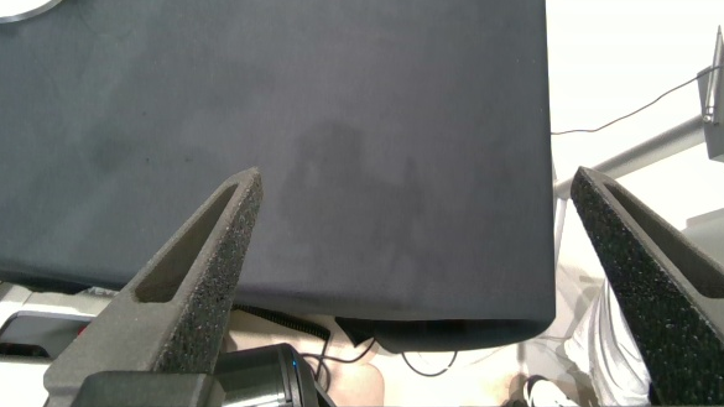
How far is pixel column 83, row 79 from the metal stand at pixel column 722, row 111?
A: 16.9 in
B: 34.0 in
B
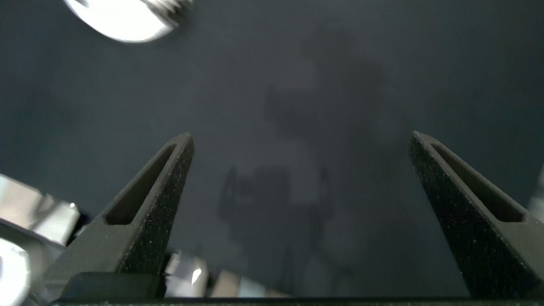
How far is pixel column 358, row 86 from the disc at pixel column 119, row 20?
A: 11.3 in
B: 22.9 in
A
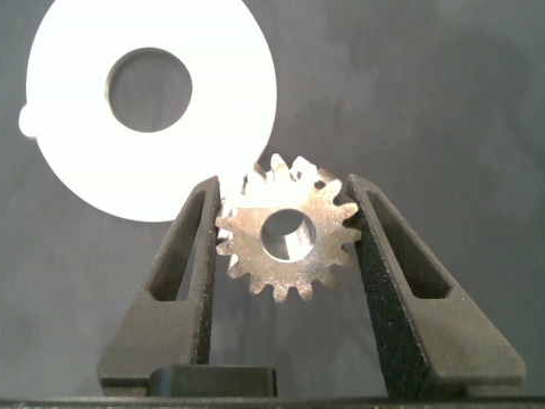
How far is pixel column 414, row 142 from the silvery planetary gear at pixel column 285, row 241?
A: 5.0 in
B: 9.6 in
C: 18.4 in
A
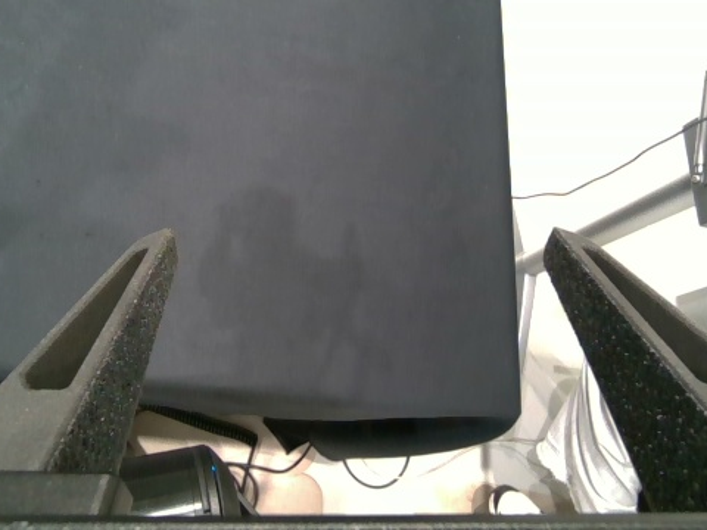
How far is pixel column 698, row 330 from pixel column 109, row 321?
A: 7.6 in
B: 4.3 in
B
